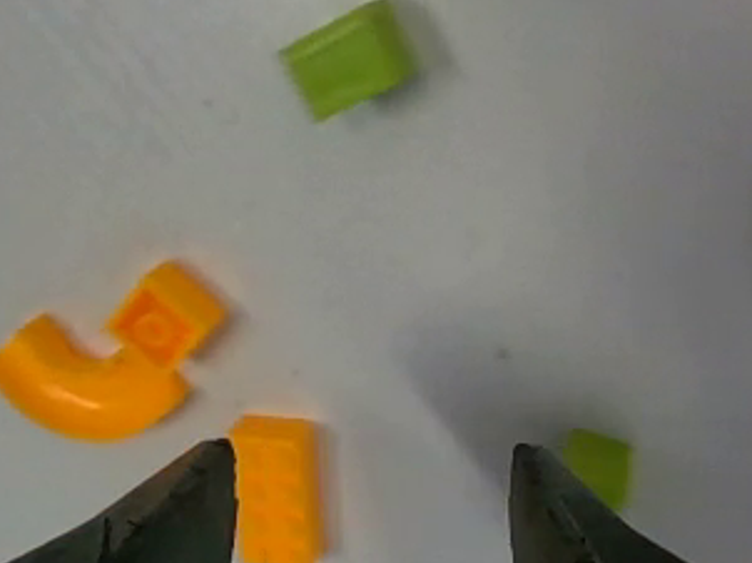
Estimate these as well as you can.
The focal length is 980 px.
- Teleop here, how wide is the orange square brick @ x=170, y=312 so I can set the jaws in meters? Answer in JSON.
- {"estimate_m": 0.018}
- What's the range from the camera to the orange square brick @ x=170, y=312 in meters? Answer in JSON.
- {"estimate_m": 0.188}
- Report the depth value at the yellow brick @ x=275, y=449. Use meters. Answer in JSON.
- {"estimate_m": 0.197}
